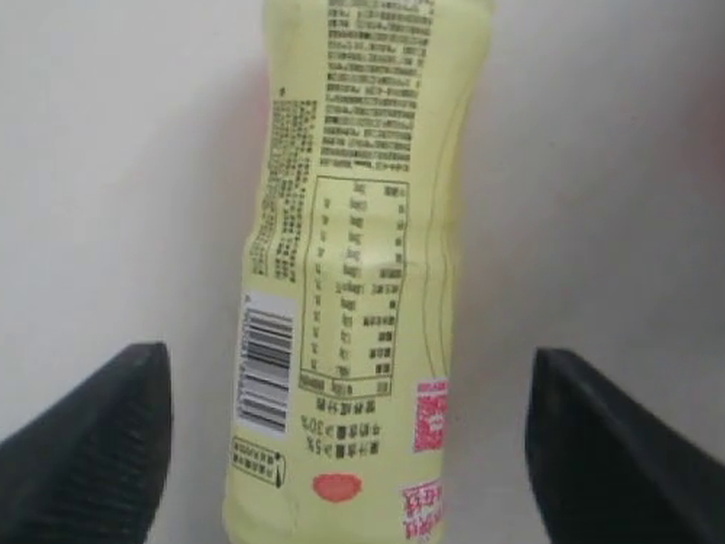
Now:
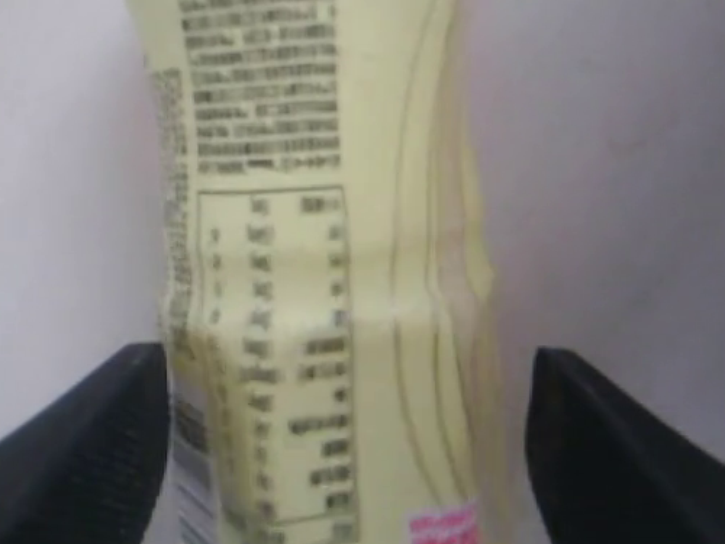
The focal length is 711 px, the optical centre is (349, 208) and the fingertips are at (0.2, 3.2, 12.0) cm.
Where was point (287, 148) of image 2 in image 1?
[380, 157]
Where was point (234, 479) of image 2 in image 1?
[316, 356]
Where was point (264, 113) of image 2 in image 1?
[369, 135]
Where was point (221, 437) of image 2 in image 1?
[310, 329]
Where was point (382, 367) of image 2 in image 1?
[416, 292]
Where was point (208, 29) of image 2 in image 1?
[344, 81]
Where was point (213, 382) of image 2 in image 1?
[311, 293]
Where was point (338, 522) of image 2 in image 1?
[381, 382]
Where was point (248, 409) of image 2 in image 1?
[339, 308]
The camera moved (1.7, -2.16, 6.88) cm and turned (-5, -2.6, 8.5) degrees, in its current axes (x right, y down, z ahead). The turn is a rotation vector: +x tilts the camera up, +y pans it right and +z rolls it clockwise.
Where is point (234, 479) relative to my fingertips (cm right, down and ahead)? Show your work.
In image 1: (316, 356)
Lens distortion: small
With the camera's turn undone = (316, 356) rotated by (5, 2.6, -8.5) degrees = (366, 293)
Disparity in y = 293 − 479 = -186 px
Pixels from centre = 293 − 208 = 85 px
Depth = (focal length × move down − pixels from centre × move ahead) ÷ disparity = (711 × (-2.16) − 85 × 6.88) ÷ (-186) = (-1535.76 − 584.8) ÷ (-186) = -2120.56 ÷ (-186) = 11.4 cm
Right of the camera = (x − centre x) × depth ÷ focal length = (234 − 349) × 11.4 ÷ 711 = -1.8 cm
Down from the camera = (y − centre y) × depth ÷ focal length = (479 − 208) × 11.4 ÷ 711 = 4.3 cm
Offset = (right, down, depth) − fingertips = (-1.8, 4.3, 11.4) − (0.2, 3.2, 12.0) = (-2.0, 1.1, -0.6) cm
Would closing now pinch that exact spot? maybe
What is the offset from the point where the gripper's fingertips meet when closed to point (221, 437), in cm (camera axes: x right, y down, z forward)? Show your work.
In image 1: (310, 329)
Lens distortion: small
With the camera's turn undone = (310, 329) rotated by (5, 2.6, -8.5) degrees = (356, 268)
Disparity in y = 268 − 437 = -169 px
Pixels from centre = 268 − 208 = 60 px
Depth = (focal length × move down − pixels from centre × move ahead) ÷ disparity = (711 × (-2.16) − 60 × 6.88) ÷ (-169) = (-1535.76 − 412.8) ÷ (-169) = -1948.56 ÷ (-169) = 11.5 cm
Right of the camera = (x − centre x) × depth ÷ focal length = (221 − 349) × 11.5 ÷ 711 = -2.1 cm
Down from the camera = (y − centre y) × depth ÷ focal length = (437 − 208) × 11.5 ÷ 711 = 3.7 cm
Offset = (right, down, depth) − fingertips = (-2.1, 3.7, 11.5) − (0.2, 3.2, 12.0) = (-2.3, 0.5, -0.5) cm
Would closing now pinch that exact spot? maybe
